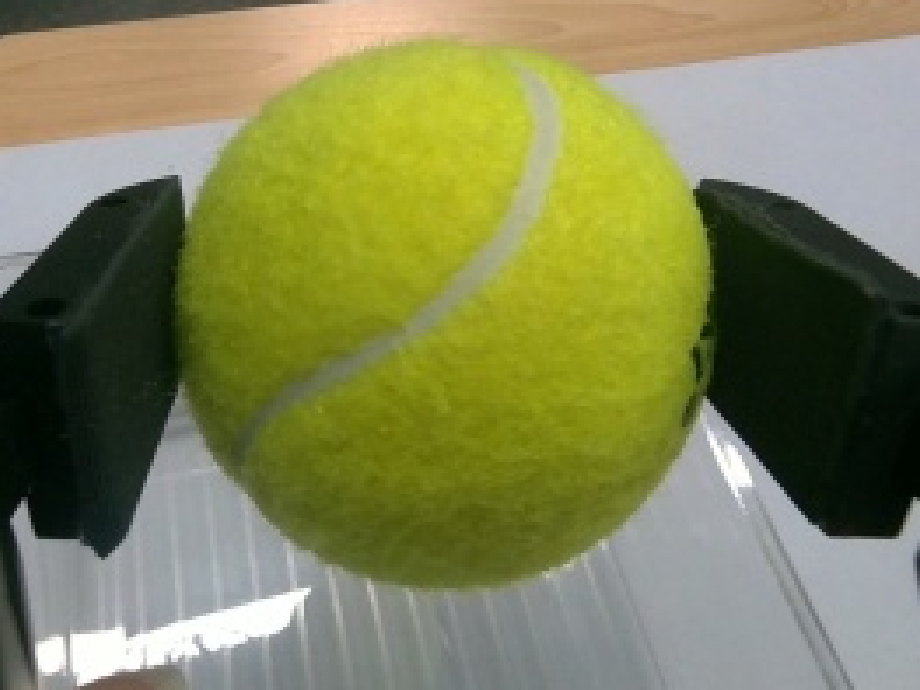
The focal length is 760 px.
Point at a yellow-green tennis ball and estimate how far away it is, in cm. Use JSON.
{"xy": [446, 278], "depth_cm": 7.7}
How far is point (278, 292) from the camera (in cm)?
8.5
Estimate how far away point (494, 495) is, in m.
0.081
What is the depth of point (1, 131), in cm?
33.6
